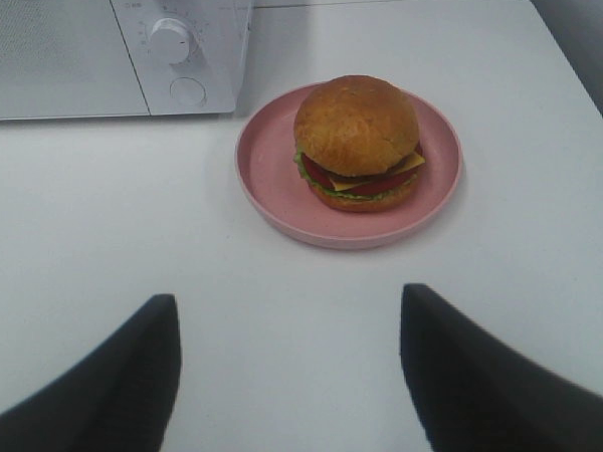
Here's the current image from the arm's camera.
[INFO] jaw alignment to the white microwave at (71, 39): left: 18.5 cm, then up: 3.8 cm
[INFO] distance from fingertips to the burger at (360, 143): 28.1 cm
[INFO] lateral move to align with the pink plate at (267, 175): left: 0.6 cm
